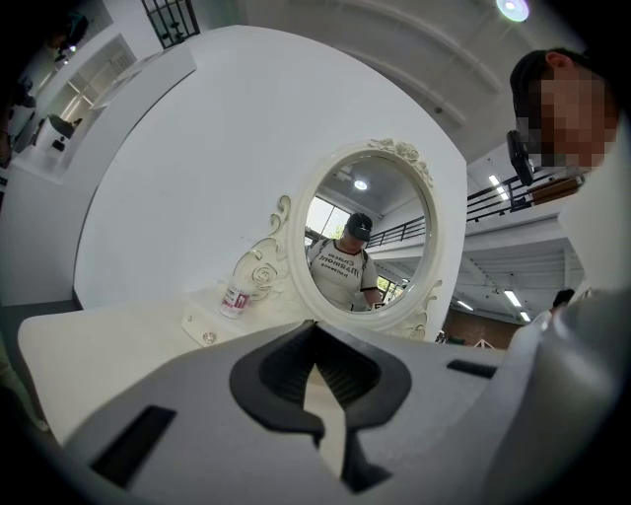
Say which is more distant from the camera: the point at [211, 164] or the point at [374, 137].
The point at [374, 137] is the more distant one.
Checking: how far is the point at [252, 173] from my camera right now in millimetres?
I'd estimate 386 millimetres.
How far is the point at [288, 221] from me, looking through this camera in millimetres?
That's 386 millimetres.
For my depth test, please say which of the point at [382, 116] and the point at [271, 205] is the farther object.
I think the point at [382, 116].
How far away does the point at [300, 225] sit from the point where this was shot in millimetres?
Depth: 385 millimetres.
